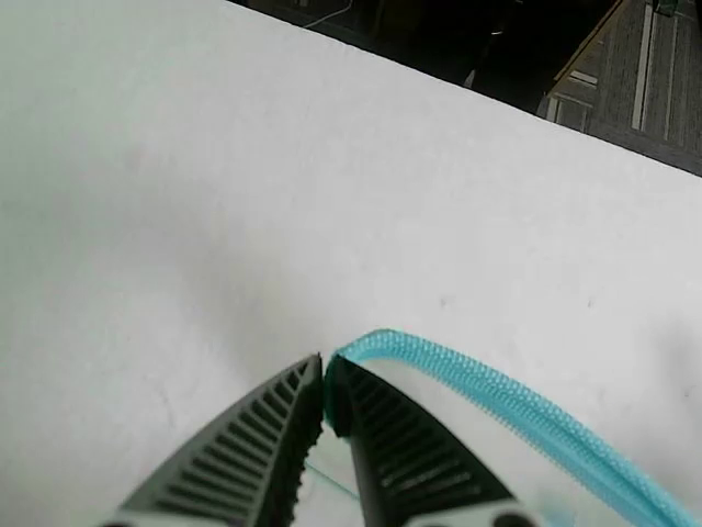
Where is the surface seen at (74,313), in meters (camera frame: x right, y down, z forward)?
(-0.162, 0.029, 0.292)

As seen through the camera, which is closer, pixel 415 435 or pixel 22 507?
pixel 415 435

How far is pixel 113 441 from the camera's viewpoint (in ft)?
0.90

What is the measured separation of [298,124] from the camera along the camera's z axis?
0.34 metres

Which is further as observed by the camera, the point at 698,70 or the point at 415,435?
the point at 698,70

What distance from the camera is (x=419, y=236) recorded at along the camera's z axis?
0.33 m

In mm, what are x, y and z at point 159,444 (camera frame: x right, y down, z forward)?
(-106, 100, 276)

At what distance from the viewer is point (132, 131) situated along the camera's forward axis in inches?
12.94

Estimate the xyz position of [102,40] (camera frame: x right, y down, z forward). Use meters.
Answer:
(-0.173, -0.156, 0.347)

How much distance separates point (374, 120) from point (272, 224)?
0.350ft

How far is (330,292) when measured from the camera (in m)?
0.31

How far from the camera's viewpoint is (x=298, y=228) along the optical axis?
12.64 inches

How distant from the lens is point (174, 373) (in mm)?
287

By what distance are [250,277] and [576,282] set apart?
21.4cm

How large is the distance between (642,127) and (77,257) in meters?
1.40

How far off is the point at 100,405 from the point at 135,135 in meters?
0.17

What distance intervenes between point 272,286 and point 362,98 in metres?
0.15

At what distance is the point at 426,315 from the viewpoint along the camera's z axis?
0.31 m

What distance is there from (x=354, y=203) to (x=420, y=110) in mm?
90

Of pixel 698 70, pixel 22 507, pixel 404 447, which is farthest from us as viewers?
pixel 698 70

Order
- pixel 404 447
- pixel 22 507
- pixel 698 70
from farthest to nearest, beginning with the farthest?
pixel 698 70, pixel 22 507, pixel 404 447

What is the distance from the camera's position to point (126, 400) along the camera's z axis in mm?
280

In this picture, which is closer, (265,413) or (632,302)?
(265,413)
